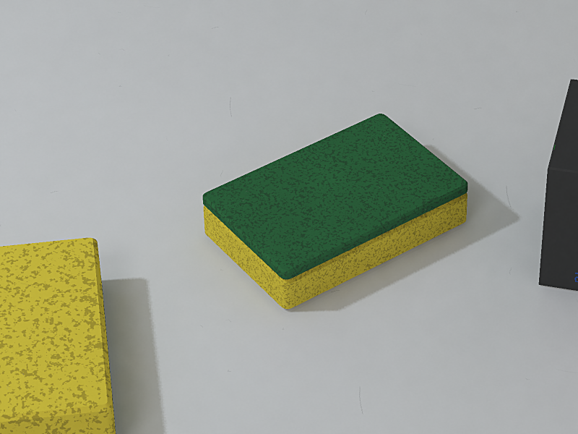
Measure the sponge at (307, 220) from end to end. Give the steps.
Real size ≈ 11.3 cm
Edge pixels: (231, 258), (436, 157)
Apparent size = √((436 − 231)² + (258 − 157)²) = 229 px
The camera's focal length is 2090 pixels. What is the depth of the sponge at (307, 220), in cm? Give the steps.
Depth = focal length × real size ÷ apparent size = 2090 × 11.3 ÷ 229 = 103.1 cm
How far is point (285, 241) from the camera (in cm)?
98.0
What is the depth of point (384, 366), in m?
0.95
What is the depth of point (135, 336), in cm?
97.0
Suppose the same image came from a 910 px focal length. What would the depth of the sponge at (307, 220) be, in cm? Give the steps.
Depth = focal length × real size ÷ apparent size = 910 × 11.3 ÷ 229 = 44.9 cm
